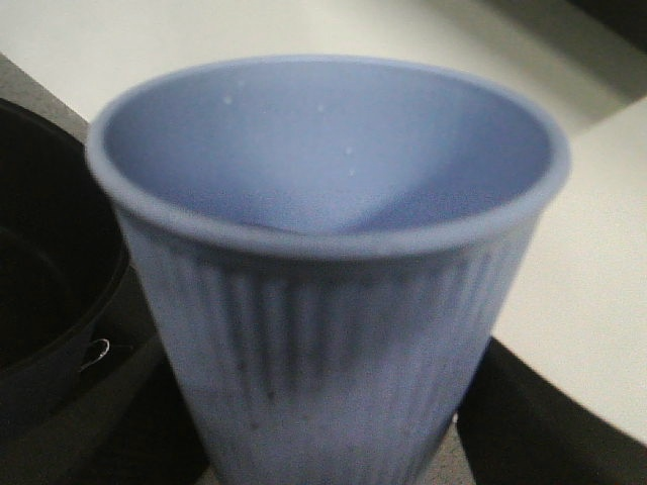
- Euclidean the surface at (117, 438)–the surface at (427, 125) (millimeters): 84
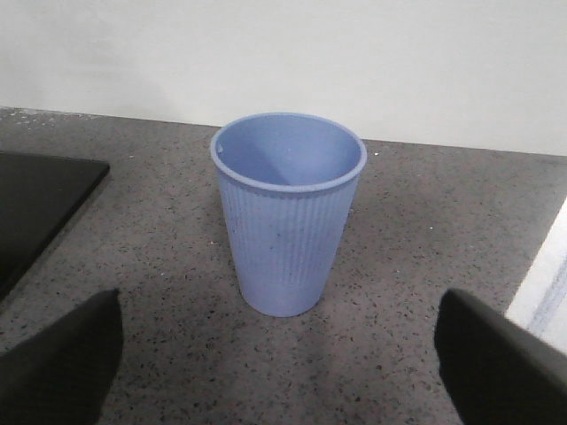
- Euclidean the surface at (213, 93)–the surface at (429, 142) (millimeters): 233
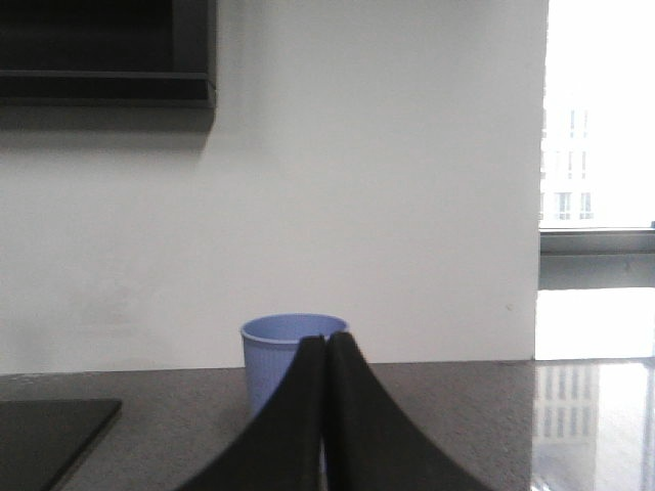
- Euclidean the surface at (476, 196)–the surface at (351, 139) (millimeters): 163
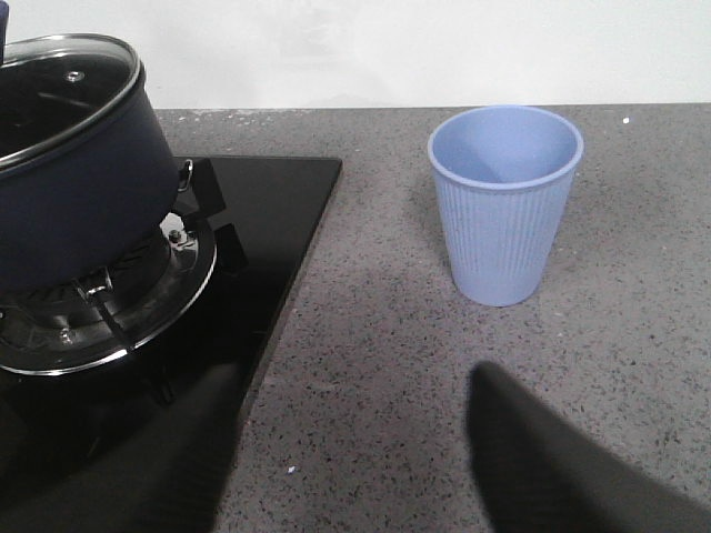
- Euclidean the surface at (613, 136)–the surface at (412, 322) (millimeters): 265
